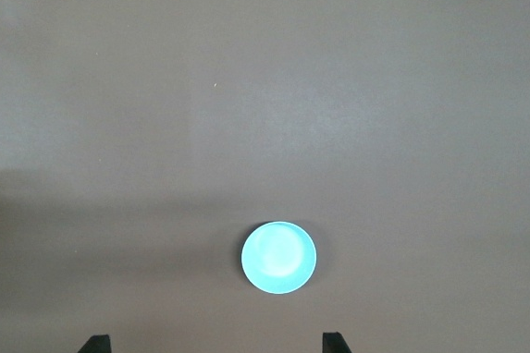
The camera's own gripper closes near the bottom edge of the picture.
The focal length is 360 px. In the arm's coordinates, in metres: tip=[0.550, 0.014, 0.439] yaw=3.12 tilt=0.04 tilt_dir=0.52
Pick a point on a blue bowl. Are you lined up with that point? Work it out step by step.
Blue bowl: at (278, 258)
Spot straight below the gripper: (241, 208)
Offset right in the picture ≈ 0.062 m
Offset up in the picture ≈ -0.085 m
Picture right, in the arm's axes = (cos(yaw), sin(yaw)) = (cos(3.12), sin(3.12)) = (-1.000, 0.022)
Picture up, in the arm's axes = (-sin(yaw), cos(yaw)) = (-0.022, -1.000)
Move = offset right * picture right + offset up * picture up = 0.062 * (-1.000, 0.022) + (-0.085) * (-0.022, -1.000) = (-0.060, 0.086) m
Target = tip + move = (0.550, 0.014) + (-0.060, 0.086) = (0.490, 0.100) m
Length of the move = sqrt((-0.060)^2 + 0.086^2) = 0.105 m
Lined up (within 0.02 m)? 0.105 >= 0.02, so no
